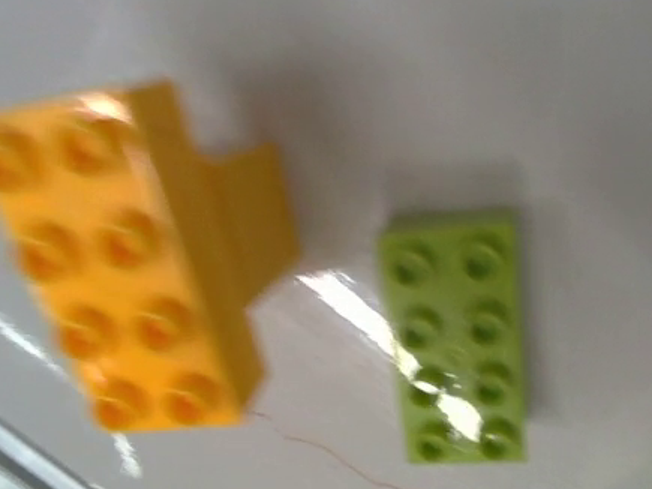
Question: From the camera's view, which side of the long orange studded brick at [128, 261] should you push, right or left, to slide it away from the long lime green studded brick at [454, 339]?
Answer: Right

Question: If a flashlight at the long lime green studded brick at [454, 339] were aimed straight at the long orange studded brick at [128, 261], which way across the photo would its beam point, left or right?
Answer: Left

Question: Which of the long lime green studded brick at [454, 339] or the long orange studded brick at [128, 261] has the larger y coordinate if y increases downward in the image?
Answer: The long lime green studded brick

